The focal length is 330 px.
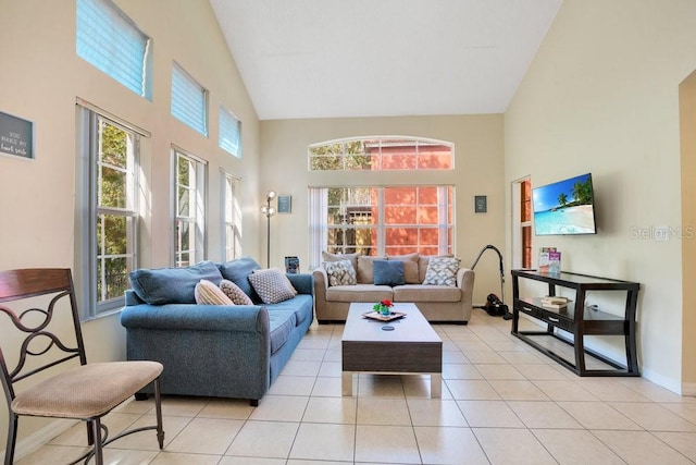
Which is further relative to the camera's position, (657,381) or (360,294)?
(360,294)

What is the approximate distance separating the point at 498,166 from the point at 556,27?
1954mm

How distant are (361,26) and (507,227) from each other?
3.53 meters

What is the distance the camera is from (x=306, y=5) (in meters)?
3.62

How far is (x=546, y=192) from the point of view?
3674mm

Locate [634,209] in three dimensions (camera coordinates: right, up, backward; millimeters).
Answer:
(2390, 190, -2727)

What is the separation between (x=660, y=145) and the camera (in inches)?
97.8

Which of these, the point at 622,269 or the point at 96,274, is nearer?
the point at 96,274

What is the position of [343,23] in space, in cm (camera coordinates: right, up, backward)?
(-6, 243, -380)

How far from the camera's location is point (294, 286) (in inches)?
155

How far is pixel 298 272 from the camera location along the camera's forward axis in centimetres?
499

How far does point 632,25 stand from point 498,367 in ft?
10.0

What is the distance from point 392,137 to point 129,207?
12.8ft

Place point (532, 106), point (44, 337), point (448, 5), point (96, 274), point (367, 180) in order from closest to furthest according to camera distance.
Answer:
point (44, 337), point (96, 274), point (448, 5), point (532, 106), point (367, 180)

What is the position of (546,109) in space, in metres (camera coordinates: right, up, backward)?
(2.43, 1.50, -4.00)

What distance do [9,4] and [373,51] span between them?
3416 mm

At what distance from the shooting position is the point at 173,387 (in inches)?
88.4

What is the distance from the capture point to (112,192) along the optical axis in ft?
8.26

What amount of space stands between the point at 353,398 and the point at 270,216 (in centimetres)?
356

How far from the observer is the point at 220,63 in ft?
13.2

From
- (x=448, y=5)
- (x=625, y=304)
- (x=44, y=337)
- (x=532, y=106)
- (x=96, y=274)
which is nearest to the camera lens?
(x=44, y=337)

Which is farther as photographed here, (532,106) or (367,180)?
(367,180)

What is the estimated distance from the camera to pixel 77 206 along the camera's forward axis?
212 cm
